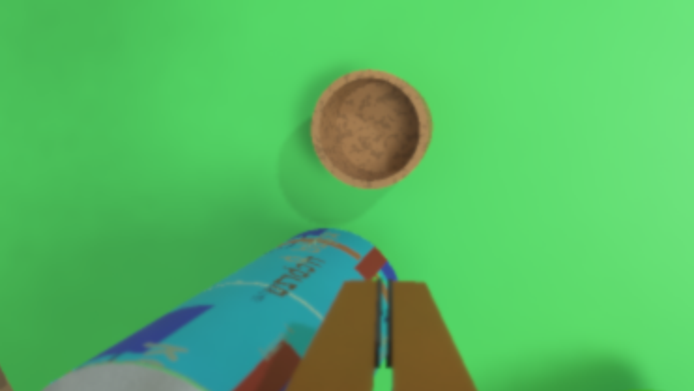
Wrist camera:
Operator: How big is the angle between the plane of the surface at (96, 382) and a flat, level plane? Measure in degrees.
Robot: 45
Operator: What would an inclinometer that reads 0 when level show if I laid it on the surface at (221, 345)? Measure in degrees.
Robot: 90
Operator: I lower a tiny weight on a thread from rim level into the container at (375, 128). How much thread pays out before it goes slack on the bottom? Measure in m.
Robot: 0.018
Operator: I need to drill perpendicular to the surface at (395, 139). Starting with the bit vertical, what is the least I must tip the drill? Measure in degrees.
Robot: 0
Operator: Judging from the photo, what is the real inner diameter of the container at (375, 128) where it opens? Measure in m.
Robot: 0.033
